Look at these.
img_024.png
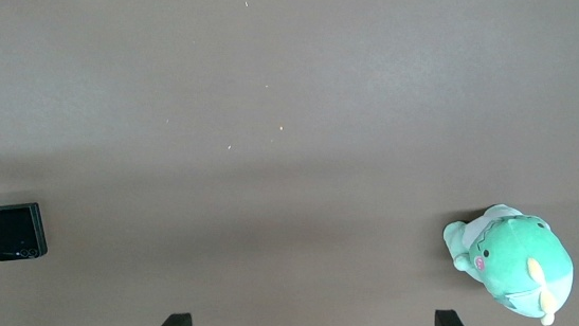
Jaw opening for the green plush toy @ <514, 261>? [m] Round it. Looks like 0.10 m.
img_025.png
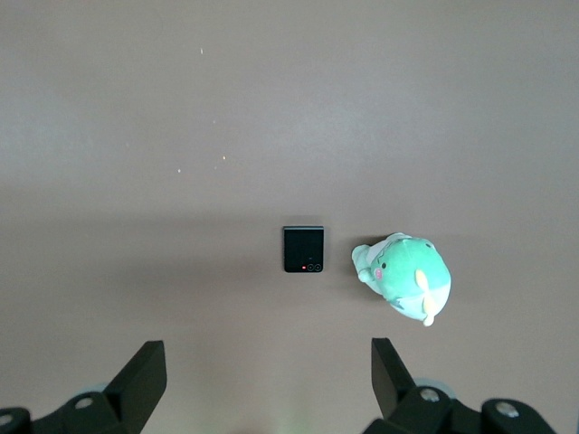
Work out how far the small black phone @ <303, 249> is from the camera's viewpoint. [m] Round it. Roughly 0.62 m.
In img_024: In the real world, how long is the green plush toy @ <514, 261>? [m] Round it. About 0.15 m.
